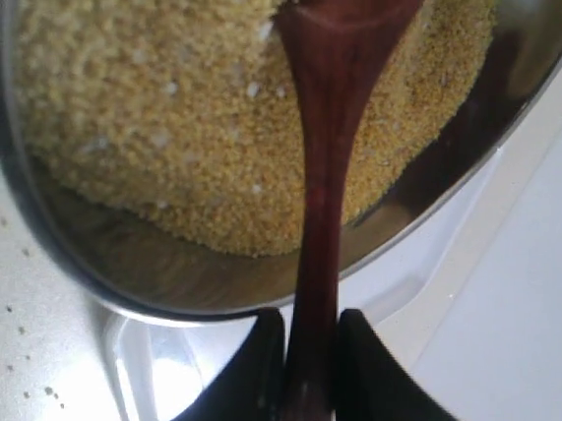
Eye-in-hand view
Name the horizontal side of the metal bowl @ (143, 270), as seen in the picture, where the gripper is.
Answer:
Right
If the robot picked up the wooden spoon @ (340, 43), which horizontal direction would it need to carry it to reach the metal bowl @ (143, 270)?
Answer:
Left
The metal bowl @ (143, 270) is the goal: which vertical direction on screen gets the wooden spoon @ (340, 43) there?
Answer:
Down
